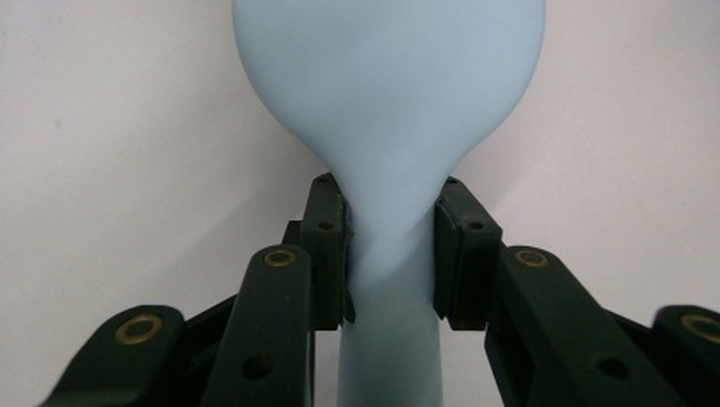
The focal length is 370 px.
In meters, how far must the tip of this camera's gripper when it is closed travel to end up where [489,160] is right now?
0.061

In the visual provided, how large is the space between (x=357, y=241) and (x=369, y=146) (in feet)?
0.087

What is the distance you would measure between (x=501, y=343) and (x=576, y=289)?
0.018 m

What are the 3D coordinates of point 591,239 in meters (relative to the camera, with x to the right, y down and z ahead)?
(0.095, 0.015, 0.151)

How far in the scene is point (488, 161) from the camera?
0.150m

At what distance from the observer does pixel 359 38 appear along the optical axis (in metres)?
0.067

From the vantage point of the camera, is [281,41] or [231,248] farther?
[231,248]

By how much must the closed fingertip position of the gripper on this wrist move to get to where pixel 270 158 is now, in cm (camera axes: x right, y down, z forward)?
(-4.4, -1.9, 2.8)

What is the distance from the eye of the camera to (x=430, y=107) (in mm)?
72

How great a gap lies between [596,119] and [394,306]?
5.29 inches

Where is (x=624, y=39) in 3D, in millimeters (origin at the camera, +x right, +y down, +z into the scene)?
(121, -75, 167)

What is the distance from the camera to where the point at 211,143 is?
13.8cm

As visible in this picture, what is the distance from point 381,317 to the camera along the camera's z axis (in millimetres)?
86

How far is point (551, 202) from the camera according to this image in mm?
151

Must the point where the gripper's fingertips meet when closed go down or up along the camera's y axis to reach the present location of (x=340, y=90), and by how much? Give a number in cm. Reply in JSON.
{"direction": "up", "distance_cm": 2.3}

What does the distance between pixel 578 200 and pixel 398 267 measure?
0.345ft

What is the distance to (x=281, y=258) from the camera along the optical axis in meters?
0.073

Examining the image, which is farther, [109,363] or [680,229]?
[680,229]

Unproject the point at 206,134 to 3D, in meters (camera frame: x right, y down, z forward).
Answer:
(-0.058, -0.026, 0.138)

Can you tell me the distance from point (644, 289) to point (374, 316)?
131 millimetres

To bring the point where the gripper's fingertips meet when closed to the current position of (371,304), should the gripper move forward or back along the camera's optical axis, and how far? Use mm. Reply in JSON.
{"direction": "back", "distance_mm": 24}

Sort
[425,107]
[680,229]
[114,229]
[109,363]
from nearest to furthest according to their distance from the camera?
1. [109,363]
2. [425,107]
3. [114,229]
4. [680,229]

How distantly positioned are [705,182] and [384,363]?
172mm

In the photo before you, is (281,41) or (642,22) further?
(642,22)

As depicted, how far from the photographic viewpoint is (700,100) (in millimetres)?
167

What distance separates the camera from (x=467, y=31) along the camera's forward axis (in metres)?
0.069

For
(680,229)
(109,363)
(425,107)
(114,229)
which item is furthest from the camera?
(680,229)
